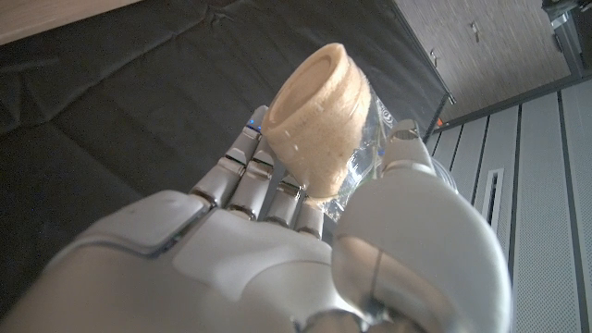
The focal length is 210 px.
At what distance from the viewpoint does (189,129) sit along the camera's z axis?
0.46 metres

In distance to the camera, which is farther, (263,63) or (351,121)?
(263,63)

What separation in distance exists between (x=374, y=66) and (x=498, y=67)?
159.6 cm

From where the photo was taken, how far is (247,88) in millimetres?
536

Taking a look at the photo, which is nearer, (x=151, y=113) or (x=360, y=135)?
(x=360, y=135)

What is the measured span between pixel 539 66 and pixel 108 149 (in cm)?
245.9

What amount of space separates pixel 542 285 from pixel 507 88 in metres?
1.50

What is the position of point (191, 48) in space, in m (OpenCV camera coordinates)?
(-0.255, -0.272, 0.482)

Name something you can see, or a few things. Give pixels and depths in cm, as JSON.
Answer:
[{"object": "sugar", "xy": [318, 110], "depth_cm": 8.8}, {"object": "cup", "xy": [360, 139], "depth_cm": 9.6}]

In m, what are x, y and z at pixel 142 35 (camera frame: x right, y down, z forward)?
(-0.335, -0.273, 0.438)

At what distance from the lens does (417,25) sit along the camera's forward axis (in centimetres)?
180.5

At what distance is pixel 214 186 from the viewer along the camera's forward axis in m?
0.10

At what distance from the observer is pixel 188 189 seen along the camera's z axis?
43.7 centimetres

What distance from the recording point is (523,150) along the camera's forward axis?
140.6cm

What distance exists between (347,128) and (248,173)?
0.182ft

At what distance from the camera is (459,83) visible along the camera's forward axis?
6.251 feet

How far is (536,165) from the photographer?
127.7 cm

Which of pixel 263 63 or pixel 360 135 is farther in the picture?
pixel 263 63
